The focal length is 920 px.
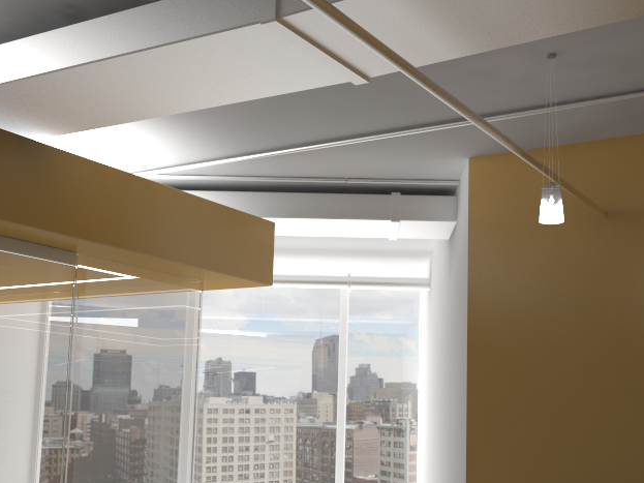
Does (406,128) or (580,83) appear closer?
(580,83)

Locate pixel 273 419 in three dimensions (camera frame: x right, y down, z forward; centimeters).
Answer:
(-90, 327, 1674)

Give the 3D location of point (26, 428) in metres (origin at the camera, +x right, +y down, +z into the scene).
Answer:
(-2.47, 1.57, 7.65)

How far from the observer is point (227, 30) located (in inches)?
208

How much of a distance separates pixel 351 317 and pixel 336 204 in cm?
692

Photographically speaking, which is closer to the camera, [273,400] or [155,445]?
[155,445]

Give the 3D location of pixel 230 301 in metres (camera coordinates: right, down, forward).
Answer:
(-1.73, 1.13, 17.22)

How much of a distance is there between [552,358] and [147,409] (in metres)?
3.89

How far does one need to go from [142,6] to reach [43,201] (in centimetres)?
231

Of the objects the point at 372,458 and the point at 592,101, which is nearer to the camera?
the point at 592,101

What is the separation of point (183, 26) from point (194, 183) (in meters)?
5.16

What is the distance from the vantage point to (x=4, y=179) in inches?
279

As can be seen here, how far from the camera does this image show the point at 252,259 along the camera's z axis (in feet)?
31.7

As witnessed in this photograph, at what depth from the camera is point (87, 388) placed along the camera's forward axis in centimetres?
823

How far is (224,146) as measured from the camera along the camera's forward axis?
29.9 feet

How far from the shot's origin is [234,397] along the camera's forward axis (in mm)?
16849

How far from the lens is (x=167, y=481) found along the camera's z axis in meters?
8.99

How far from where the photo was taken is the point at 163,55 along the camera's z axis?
569 centimetres

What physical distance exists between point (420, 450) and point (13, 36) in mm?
11181

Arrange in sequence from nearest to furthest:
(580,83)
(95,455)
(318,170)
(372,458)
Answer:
(580,83) → (95,455) → (318,170) → (372,458)

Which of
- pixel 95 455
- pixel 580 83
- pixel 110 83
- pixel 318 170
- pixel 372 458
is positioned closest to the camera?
pixel 110 83

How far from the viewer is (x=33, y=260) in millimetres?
7882

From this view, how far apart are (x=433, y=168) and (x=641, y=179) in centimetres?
221
